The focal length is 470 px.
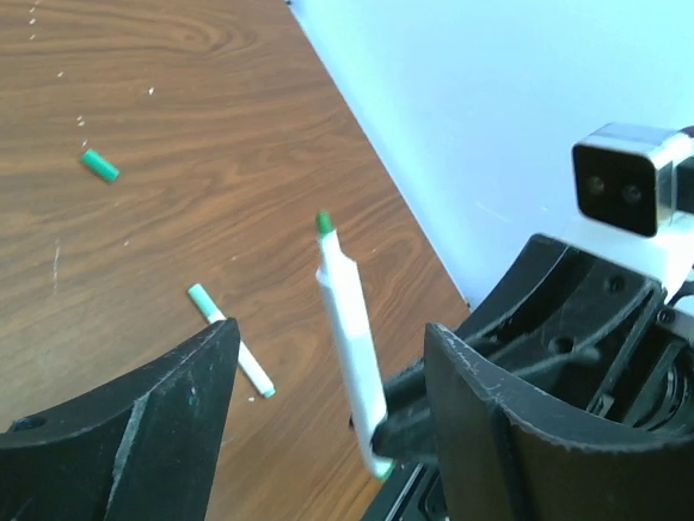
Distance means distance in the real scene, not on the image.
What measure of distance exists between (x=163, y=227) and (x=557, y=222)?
1.867ft

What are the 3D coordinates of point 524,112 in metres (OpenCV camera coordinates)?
(0.265, -0.220, 0.683)

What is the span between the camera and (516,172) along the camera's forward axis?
719 millimetres

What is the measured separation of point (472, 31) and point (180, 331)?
59.3 cm

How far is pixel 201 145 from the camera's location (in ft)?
1.648

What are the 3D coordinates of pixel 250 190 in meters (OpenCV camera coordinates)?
(-0.109, -0.079, 0.527)

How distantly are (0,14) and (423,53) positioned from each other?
1.804 ft

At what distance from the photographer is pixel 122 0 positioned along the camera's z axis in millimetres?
505

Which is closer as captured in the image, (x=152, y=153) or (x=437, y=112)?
(x=152, y=153)

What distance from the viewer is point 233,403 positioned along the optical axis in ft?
1.345

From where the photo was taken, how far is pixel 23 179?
36.0 cm

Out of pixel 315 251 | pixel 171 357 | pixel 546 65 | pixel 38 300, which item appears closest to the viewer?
pixel 171 357

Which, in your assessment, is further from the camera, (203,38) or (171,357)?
(203,38)

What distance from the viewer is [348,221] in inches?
24.88

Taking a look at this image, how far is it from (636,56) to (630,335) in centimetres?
57.2

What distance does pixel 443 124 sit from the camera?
0.755 metres

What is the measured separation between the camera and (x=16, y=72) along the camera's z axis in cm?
39.0

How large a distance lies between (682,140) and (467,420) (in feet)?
0.544

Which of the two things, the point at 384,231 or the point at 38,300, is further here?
the point at 384,231

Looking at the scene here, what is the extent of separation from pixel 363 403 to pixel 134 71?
45.9 cm

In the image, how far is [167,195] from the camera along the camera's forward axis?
447 millimetres

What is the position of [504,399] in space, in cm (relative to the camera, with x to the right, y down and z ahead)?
(3.1, 2.7, 9.1)

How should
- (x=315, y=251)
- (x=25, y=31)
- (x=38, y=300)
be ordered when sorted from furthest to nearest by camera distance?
(x=315, y=251) > (x=25, y=31) > (x=38, y=300)
